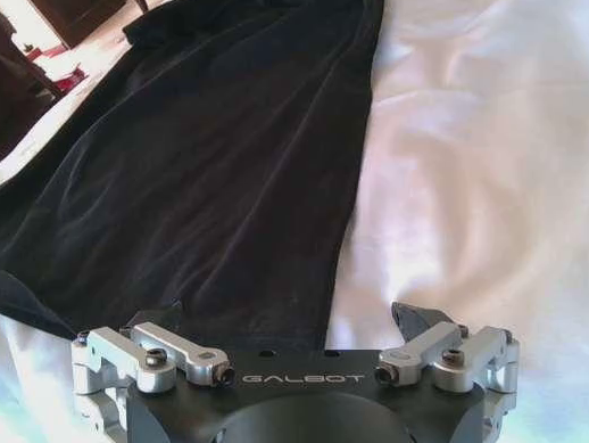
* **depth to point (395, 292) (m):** 0.226
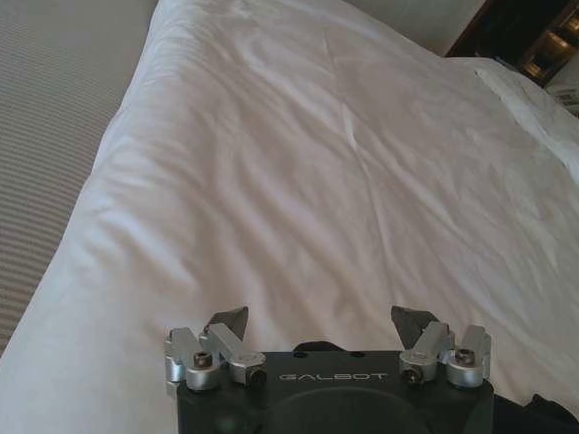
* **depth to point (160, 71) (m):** 0.552
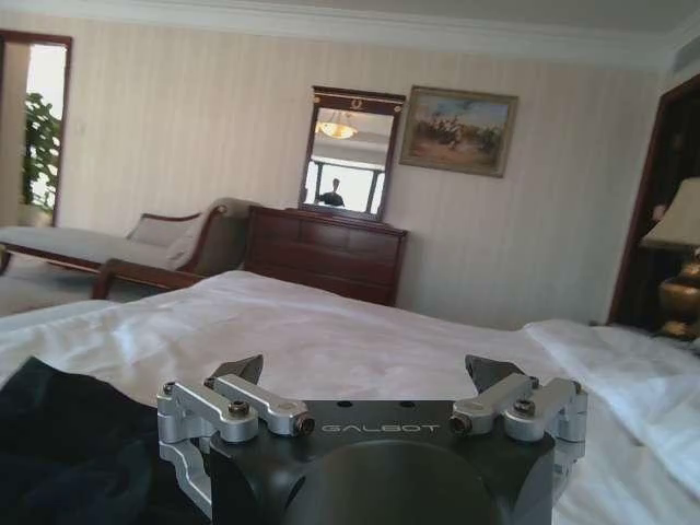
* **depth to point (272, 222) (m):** 3.108
